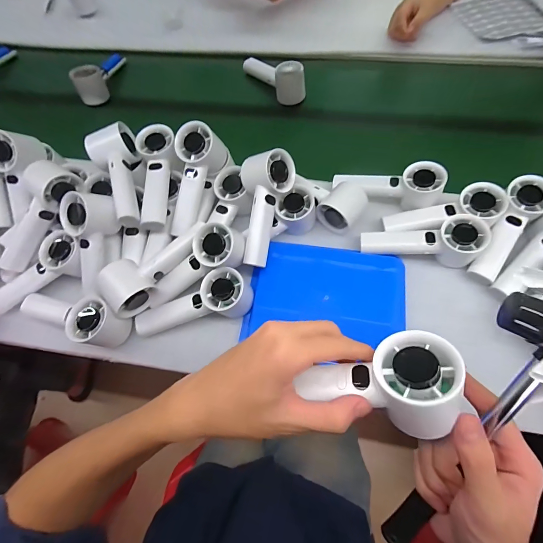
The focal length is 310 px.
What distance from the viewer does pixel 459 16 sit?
0.678 m

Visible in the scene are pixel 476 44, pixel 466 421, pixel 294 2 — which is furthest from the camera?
pixel 294 2

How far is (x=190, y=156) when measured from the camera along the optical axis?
43.4cm

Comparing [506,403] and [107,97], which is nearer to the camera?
[506,403]

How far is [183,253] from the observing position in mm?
418

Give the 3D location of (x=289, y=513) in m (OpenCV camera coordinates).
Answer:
(0.024, 0.311, 0.411)

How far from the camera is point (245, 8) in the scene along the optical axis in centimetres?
77.8

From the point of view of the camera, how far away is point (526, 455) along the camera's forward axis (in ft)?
0.731

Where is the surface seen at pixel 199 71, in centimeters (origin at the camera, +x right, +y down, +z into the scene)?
(-15.8, -44.3, 67.8)

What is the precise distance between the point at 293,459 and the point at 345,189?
0.409 meters

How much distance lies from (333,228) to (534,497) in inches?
13.48

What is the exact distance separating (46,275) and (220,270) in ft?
0.835

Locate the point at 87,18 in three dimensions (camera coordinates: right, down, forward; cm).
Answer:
(-49.0, -67.7, 81.8)

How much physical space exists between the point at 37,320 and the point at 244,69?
2.012 feet

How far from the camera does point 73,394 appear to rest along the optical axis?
3.573ft

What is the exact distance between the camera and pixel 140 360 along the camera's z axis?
42.1cm

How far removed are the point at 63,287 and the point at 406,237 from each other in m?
0.492

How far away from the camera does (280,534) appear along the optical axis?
15.46 inches

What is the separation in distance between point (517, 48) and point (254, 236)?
2.239 ft

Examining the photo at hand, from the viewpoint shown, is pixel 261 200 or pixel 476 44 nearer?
pixel 261 200

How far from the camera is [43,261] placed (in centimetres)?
43.8

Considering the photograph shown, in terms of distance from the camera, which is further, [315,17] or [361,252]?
[315,17]

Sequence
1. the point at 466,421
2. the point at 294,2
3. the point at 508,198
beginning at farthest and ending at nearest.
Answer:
the point at 294,2 > the point at 508,198 > the point at 466,421
